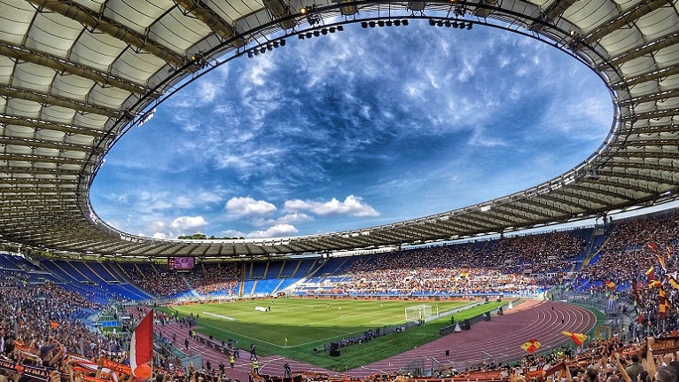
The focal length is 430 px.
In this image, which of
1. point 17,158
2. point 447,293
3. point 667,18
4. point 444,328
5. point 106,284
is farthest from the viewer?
point 106,284

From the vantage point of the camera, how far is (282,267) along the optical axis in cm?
7448

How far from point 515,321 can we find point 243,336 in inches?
825

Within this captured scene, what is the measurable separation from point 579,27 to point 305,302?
45.7 m

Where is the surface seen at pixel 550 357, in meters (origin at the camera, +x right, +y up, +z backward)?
(9.38, -7.43, -19.03)

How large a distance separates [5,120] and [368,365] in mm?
20207

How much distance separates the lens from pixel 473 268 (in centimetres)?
5252

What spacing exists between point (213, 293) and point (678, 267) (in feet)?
185

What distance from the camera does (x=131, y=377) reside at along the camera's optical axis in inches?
261

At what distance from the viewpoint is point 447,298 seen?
46277 mm

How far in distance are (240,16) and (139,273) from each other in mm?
60828

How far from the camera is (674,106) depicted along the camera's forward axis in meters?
20.4

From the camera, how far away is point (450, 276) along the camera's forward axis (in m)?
51.5

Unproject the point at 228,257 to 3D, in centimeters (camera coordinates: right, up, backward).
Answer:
(-1860, -1115, -7169)

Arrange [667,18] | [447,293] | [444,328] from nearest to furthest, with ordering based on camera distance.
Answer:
[667,18] → [444,328] → [447,293]

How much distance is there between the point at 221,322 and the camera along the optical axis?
138 ft

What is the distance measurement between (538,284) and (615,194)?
1097 centimetres

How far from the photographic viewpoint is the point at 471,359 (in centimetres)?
2339

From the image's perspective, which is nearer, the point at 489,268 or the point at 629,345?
the point at 629,345

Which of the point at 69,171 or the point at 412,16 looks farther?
the point at 69,171

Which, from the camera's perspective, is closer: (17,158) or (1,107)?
(1,107)

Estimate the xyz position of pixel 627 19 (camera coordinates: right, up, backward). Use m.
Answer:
(9.48, 5.63, -14.11)

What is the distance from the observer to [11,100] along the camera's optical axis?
1617 cm
